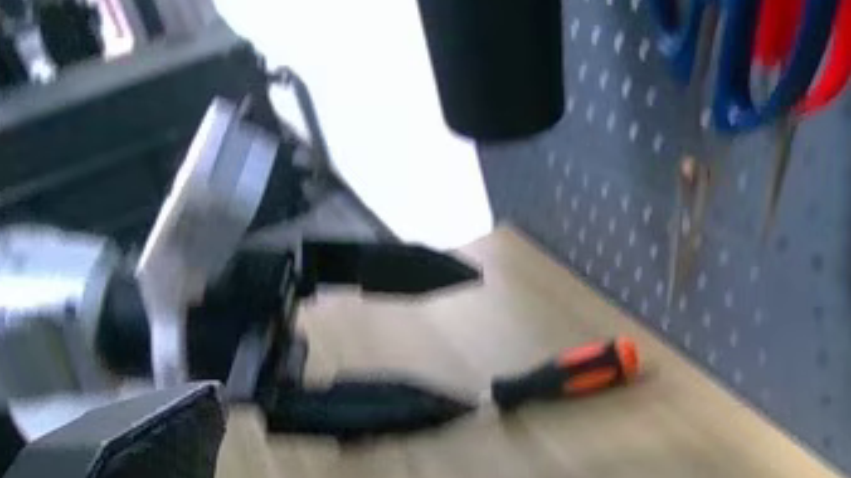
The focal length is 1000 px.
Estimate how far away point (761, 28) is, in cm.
32.4
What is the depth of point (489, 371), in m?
0.616
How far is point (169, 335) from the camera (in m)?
0.348
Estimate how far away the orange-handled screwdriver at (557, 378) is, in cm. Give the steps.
Real size ≈ 8.6 cm
Edges: (492, 397), (637, 355)
Size in pixels = sqrt((637 - 492)^2 + (397 - 355)^2) = 151 px
Distance from the camera = focal length * real size / size in pixels = 1000 * 8.6 / 151 = 57.0 cm
